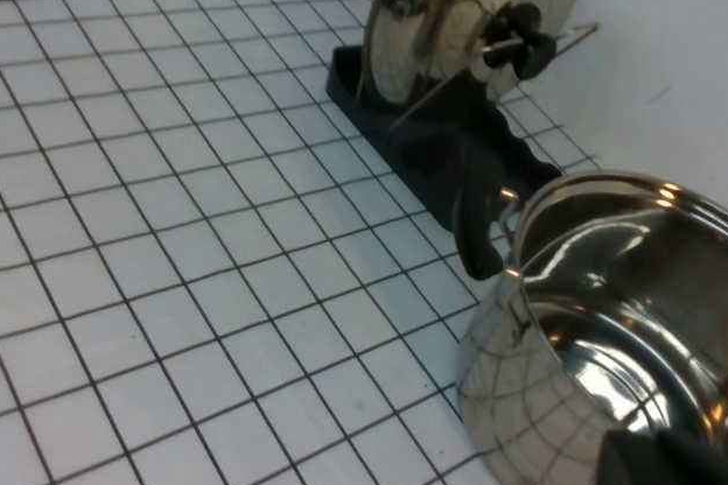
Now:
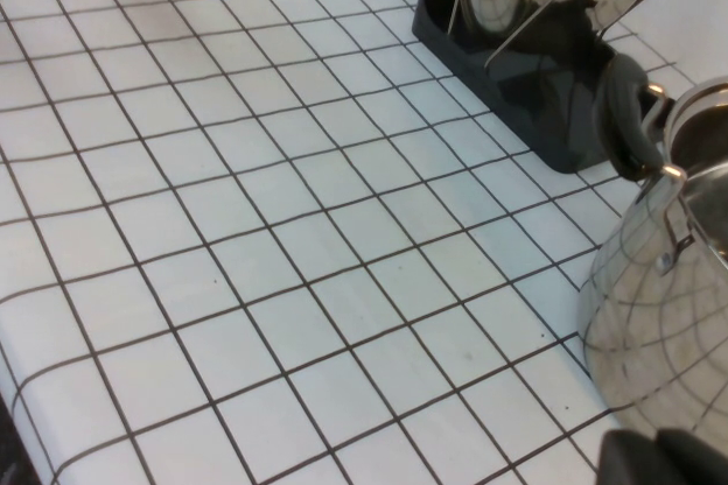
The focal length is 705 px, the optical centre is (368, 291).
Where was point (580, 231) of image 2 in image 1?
[465, 288]
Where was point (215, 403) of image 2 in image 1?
[129, 453]
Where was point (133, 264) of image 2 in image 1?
[57, 320]
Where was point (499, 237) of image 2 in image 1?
[394, 293]
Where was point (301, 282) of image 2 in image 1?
[213, 337]
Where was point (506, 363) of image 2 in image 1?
[392, 411]
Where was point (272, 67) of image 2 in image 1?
[193, 125]
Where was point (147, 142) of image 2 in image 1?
[74, 201]
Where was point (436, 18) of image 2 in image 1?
[346, 82]
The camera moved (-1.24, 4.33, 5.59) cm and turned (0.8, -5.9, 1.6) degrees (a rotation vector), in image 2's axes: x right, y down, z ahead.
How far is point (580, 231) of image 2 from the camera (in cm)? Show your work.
Same point in image 1: (465, 288)
Lens distortion: small
Without the rotation = (465, 288) rotated by (-0.8, 5.9, -1.6) degrees = (540, 294)
Disparity in y = 294 − 231 = 63 px
Pixels from centre = 294 − 291 = 3 px
Depth = (focal length × move down − pixels from centre × move ahead) / disparity = (705 × 4.33 − 3 × 5.59) / 63 = (3052.65 − 16.77) / 63 = 3035.88 / 63 = 48.2 cm
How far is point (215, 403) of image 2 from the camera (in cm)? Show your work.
Same point in image 1: (129, 453)
Lens distortion: small
Without the rotation = (129, 453) rotated by (-0.8, 5.9, -1.6) degrees = (211, 464)
Disparity in y = 464 − 403 = 61 px
Pixels from centre = 464 − 291 = 173 px
Depth = (focal length × move down − pixels from centre × move ahead) / disparity = (705 × 4.33 − 173 × 5.59) / 61 = (3052.65 − 967.07) / 61 = 2085.58 / 61 = 34.2 cm
